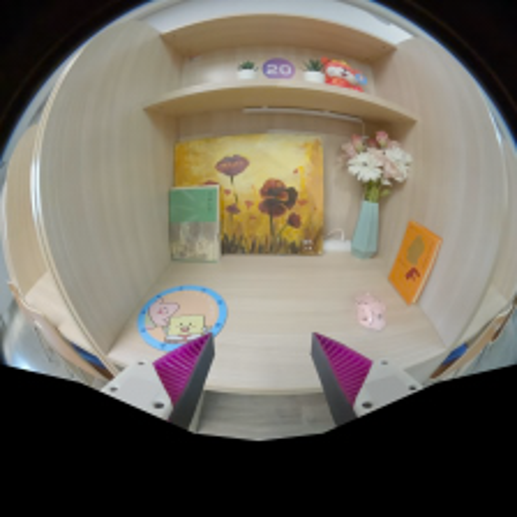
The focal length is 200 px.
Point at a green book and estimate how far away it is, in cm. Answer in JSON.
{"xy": [195, 222], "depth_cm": 60.7}
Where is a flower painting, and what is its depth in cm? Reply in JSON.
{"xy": [250, 197], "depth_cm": 61.6}
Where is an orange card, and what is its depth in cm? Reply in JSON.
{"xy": [414, 259], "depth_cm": 40.1}
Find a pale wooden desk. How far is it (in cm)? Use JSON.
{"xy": [278, 305], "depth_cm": 45.2}
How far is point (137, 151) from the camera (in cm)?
38.2
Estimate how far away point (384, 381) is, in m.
0.071
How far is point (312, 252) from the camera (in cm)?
65.1
